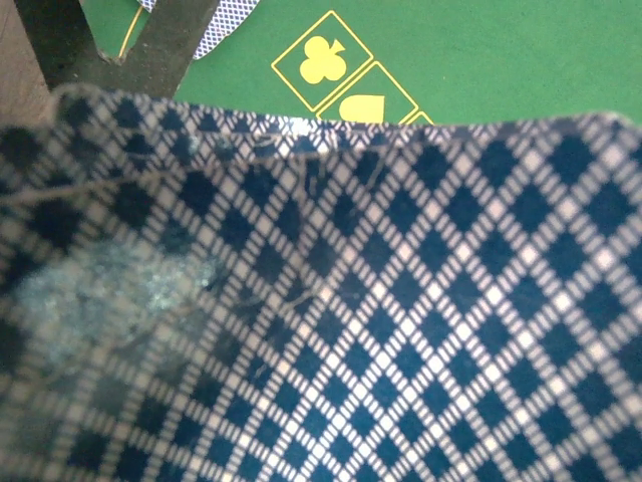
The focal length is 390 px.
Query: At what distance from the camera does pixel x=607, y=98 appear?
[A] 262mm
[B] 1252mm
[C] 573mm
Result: A
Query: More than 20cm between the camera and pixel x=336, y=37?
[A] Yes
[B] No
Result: A
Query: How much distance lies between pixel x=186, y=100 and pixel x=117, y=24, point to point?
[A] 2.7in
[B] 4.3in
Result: A
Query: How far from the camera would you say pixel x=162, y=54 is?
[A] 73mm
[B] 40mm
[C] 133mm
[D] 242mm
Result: A
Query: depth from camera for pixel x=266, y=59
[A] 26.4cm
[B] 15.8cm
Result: A
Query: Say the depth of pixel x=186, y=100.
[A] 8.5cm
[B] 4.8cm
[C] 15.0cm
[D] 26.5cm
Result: D
